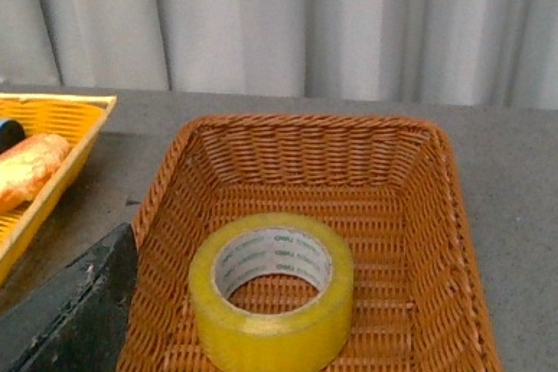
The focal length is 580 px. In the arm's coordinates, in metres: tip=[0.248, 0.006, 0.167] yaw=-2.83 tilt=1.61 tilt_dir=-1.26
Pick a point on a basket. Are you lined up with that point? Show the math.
Basket: at (444, 234)
Where the gripper would land if lowered vertically: below the image
Gap right in the image ≈ 0.079 m
Gap up in the image ≈ 0.250 m
Image right, in the arm's axes = (cos(yaw), sin(yaw)) = (cos(-2.83), sin(-2.83)) = (-0.952, -0.307)
Image up, in the arm's axes = (-sin(yaw), cos(yaw)) = (0.307, -0.952)
Move = gap right × image right + gap up × image up = 0.079 × (-0.952, -0.307) + 0.250 × (0.307, -0.952) = (0.002, -0.262) m
New position = tip + move = (0.248, 0.006) + (0.002, -0.262) = (0.250, -0.256) m
Length of the move = √(0.002² + (-0.262)²) = 0.262 m
Lined up (within 0.02 m)? 0.262 ≥ 0.02, so no
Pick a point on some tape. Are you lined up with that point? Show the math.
Tape: at (273, 297)
Where the gripper would land if lowered vertically: below the image
Gap right in the image ≈ -0.048 m
Gap up in the image ≈ 0.234 m
Image right, in the arm's axes = (cos(yaw), sin(yaw)) = (cos(-2.83), sin(-2.83)) = (-0.952, -0.307)
Image up, in the arm's axes = (-sin(yaw), cos(yaw)) = (0.307, -0.952)
Move = gap right × image right + gap up × image up = -0.048 × (-0.952, -0.307) + 0.234 × (0.307, -0.952) = (0.118, -0.208) m
New position = tip + move = (0.248, 0.006) + (0.118, -0.208) = (0.366, -0.202) m
Length of the move = √(0.118² + (-0.208)²) = 0.239 m
Lined up (within 0.02 m)? 0.239 ≥ 0.02, so no
